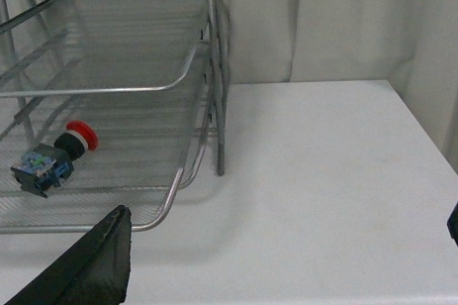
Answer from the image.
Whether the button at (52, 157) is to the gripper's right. nope
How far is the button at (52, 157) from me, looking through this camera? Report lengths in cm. 37.0cm
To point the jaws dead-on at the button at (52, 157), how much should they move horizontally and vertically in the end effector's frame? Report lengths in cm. 19.0cm left, then 14.8cm down
